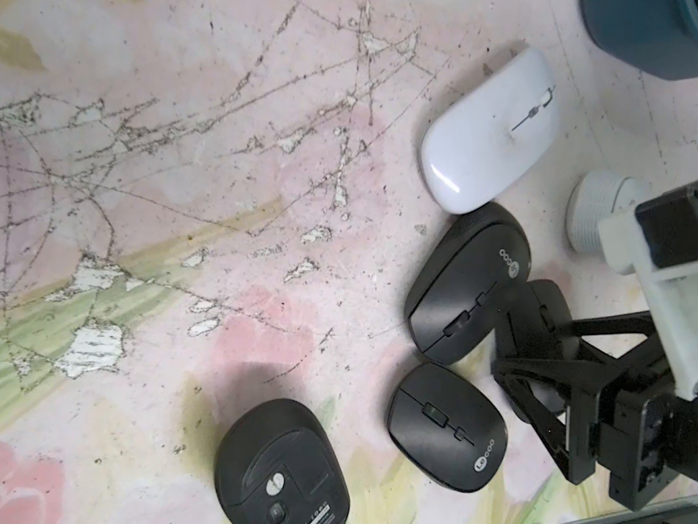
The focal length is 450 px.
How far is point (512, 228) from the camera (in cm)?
26.5
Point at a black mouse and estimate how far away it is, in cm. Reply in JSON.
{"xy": [472, 276], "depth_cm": 25.8}
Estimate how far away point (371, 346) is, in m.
0.266
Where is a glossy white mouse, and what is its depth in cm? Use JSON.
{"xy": [499, 127], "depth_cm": 25.3}
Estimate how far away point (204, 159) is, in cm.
20.7
